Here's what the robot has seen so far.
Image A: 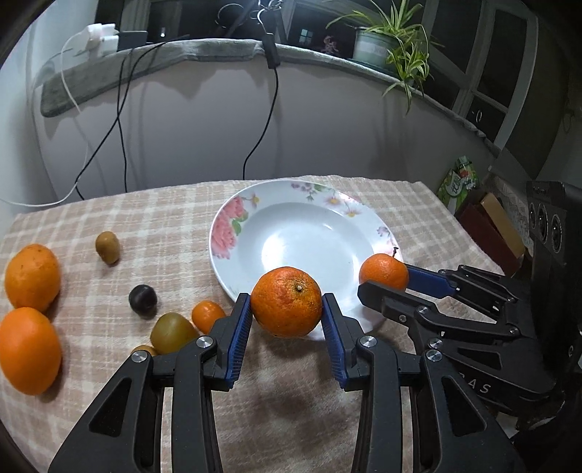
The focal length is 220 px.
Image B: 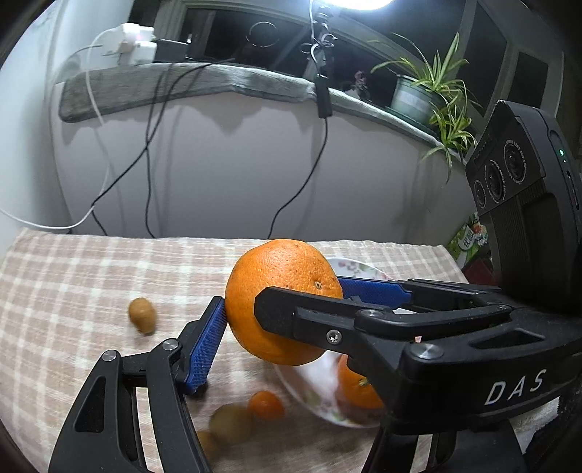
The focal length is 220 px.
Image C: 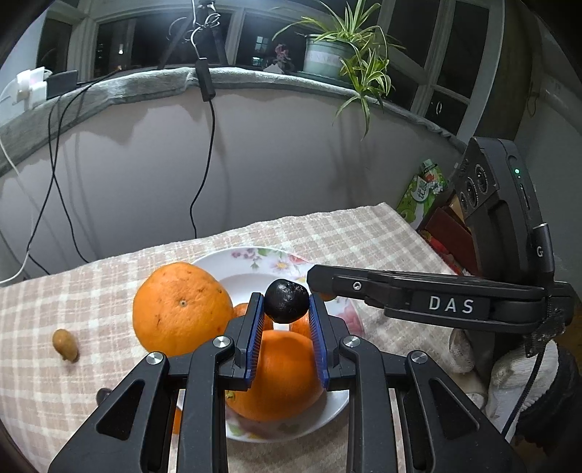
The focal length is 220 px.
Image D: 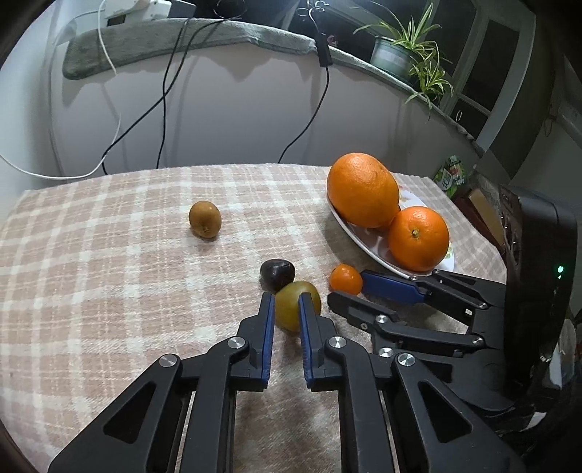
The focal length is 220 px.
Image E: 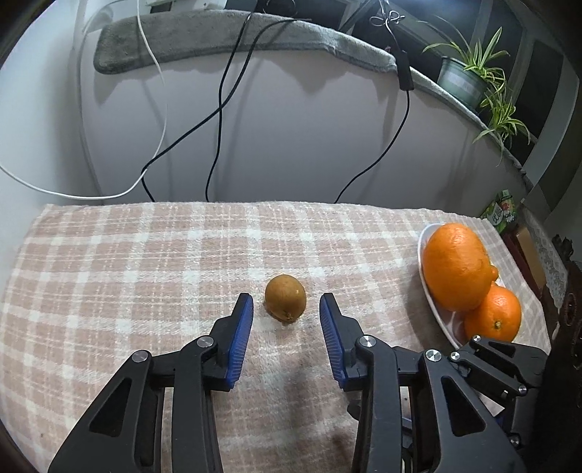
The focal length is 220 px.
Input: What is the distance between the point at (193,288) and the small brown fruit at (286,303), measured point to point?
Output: 0.066 m
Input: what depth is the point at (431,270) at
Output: 0.143 m
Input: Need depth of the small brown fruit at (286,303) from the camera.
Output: 0.132 m
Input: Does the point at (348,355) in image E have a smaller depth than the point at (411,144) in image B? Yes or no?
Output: yes
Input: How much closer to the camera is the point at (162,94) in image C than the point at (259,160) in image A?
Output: 0.214 m
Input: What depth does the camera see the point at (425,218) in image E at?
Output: 0.284 m
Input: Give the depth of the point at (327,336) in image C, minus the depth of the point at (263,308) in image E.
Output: -0.065 m
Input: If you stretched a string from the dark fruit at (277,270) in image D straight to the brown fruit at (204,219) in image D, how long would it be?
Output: 0.069 m
